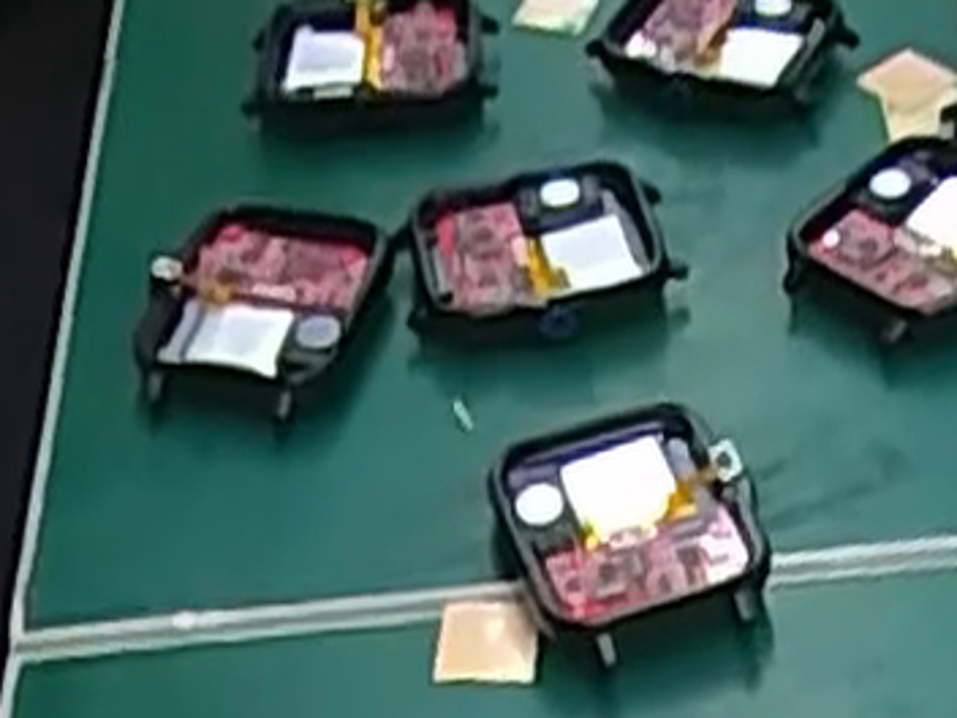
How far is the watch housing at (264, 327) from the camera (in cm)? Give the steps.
Edge pixels: (148, 271), (391, 271)
Actual size ≈ 4.3 cm
Size in pixels = 391 − 148 = 243 px
Focal length ≈ 2130 px
Depth = focal length × actual size / size in pixels = 2130 × 4.3 / 243 = 37.7 cm
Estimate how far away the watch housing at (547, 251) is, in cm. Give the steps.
Edge pixels: (411, 323), (686, 265)
Actual size ≈ 5.1 cm
Size in pixels = √((686 − 411)² + (323 − 265)²) = 281 px
Depth = focal length × actual size / size in pixels = 2130 × 5.1 / 281 = 38.7 cm
